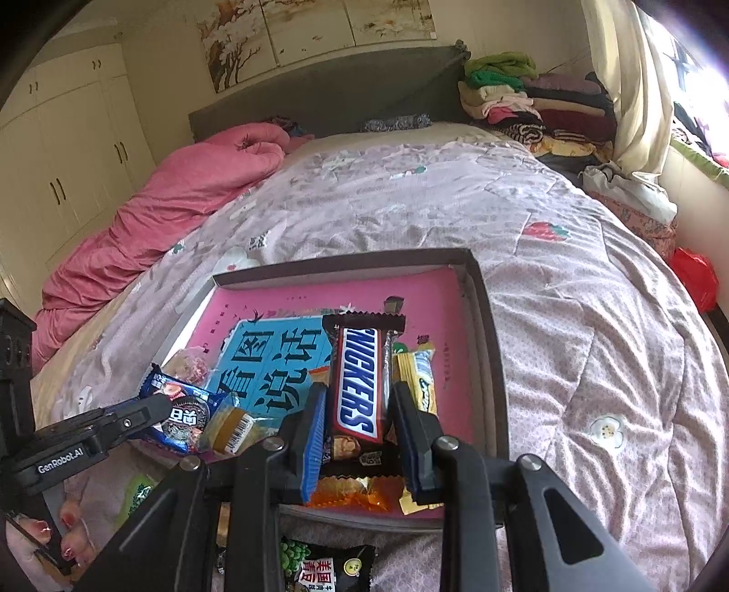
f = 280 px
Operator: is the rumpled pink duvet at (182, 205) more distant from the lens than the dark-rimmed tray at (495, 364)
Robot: yes
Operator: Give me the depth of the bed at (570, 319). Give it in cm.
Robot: 19.3 centimeters
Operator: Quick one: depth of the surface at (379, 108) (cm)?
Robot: 142.8 centimeters
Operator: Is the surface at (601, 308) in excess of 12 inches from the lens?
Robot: no
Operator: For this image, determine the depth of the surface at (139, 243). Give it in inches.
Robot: 20.4 inches
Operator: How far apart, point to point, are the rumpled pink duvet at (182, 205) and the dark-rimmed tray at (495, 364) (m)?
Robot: 0.777 meters
